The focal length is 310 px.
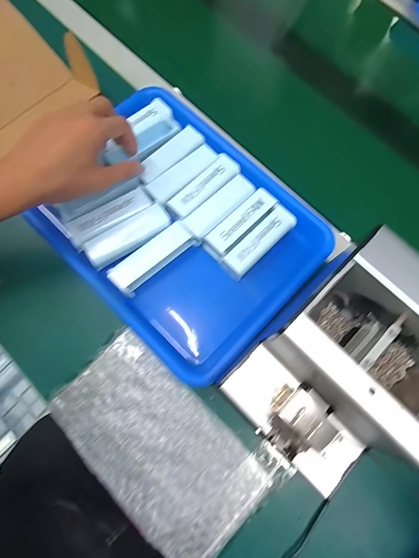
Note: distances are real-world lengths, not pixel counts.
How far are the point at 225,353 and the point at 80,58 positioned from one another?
41.4cm

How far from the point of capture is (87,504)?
1.543ft

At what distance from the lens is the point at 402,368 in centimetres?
27.6

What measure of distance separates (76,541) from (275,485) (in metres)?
0.336

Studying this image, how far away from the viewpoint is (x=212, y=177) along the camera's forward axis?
1.262 ft

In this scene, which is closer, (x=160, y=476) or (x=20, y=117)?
(x=160, y=476)

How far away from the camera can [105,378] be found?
0.336 meters

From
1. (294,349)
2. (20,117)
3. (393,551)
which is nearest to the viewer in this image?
(294,349)

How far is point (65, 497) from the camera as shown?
1.531 ft

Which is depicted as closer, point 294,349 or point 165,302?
point 294,349

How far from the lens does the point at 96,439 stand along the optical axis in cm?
31.7

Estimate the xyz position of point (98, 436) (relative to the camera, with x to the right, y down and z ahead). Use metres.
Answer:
(-0.115, 0.162, 0.318)

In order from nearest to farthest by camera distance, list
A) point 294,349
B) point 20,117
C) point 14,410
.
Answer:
point 294,349
point 20,117
point 14,410

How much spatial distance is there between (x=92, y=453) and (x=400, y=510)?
0.316 metres

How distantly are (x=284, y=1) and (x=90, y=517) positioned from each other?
4.207 ft

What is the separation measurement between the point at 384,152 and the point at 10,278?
106.5 cm

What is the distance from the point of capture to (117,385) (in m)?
0.334

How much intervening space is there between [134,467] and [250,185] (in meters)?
0.343

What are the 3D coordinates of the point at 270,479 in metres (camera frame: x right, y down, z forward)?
(0.063, 0.207, 0.319)

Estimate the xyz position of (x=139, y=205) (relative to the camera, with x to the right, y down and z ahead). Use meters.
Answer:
(-0.083, -0.087, 0.369)

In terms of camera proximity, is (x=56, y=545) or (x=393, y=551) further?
(x=56, y=545)

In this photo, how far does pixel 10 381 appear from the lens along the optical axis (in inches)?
28.32

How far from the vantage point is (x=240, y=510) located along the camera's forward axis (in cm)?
30.9
